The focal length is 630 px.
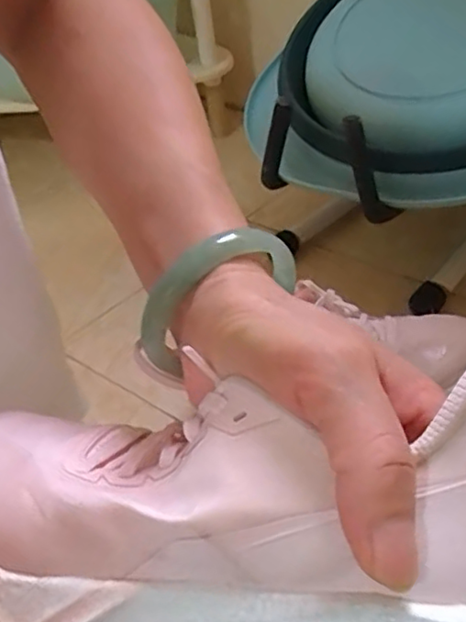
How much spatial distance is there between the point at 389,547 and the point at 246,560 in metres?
0.044

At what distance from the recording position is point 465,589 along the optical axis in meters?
0.162

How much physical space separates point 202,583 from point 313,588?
0.119 ft

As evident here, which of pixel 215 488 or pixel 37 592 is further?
pixel 37 592

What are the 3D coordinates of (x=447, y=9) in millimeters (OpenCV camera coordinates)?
(226, -317, 644)

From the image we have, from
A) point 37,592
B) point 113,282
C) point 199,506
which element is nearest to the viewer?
point 199,506

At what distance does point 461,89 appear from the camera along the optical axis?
22.83 inches

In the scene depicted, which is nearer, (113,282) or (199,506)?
(199,506)

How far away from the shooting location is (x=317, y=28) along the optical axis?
663 mm

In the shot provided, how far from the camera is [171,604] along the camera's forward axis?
194 mm

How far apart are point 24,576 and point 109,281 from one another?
49.3 centimetres

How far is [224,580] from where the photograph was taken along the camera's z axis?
187mm

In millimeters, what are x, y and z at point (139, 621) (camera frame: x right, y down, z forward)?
(-28, 95, 197)

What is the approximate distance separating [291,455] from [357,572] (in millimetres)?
37

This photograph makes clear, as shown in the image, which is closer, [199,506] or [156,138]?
[199,506]

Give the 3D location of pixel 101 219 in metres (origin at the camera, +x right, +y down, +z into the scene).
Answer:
(-0.130, -0.092, 0.678)

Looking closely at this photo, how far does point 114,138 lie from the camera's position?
0.283 m

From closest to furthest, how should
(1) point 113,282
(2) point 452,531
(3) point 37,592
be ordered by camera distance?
(2) point 452,531, (3) point 37,592, (1) point 113,282

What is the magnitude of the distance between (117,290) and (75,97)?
0.405 m

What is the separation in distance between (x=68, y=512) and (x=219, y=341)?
0.076 m

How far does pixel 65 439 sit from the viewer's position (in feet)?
0.891

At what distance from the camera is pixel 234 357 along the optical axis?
0.197 m

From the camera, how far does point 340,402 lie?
0.169 meters
